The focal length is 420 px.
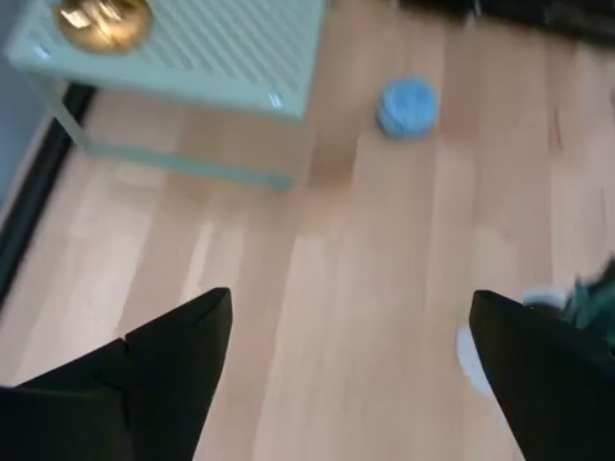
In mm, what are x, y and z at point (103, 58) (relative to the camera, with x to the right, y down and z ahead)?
(-150, -126, 304)

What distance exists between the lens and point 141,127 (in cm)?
43.9

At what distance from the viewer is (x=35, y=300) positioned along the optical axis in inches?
14.52

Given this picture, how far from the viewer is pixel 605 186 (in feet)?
1.62

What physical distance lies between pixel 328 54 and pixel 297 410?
1.312ft

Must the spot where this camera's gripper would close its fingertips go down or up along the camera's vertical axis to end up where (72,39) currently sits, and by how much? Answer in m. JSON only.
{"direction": "up", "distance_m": 0.159}

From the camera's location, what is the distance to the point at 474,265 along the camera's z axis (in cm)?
43.6

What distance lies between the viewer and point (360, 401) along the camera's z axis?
0.38 metres

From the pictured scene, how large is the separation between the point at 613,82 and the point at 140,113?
60.6 cm

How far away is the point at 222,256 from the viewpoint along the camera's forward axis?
15.93 inches

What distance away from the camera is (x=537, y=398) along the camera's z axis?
3.09 inches

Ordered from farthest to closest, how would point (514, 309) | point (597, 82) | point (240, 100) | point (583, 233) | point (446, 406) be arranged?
point (597, 82), point (583, 233), point (446, 406), point (240, 100), point (514, 309)

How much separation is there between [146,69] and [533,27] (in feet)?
1.71

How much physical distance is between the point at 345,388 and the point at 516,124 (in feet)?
1.24

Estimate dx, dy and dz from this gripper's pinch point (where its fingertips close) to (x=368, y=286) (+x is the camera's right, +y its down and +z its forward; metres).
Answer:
(0.050, 0.036, 0.305)

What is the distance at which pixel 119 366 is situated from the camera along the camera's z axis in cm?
6.4

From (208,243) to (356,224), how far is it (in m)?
0.15

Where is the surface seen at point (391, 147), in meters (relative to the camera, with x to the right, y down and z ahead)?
(0.095, -0.094, 0.471)

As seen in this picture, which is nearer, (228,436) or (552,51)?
(228,436)

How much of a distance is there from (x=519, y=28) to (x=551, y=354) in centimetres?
62.0

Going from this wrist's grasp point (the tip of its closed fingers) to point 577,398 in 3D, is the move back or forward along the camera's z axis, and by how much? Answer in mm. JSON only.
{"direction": "back", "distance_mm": 41}

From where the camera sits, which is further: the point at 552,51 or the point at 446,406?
the point at 552,51

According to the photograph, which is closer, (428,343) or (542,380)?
(542,380)

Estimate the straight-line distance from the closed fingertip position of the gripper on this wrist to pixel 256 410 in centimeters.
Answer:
29.4

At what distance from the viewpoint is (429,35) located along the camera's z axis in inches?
21.07

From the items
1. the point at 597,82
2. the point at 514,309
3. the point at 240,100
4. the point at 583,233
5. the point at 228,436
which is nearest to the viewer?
the point at 514,309

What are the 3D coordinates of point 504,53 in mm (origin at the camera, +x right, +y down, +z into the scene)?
(259, -234, 543)
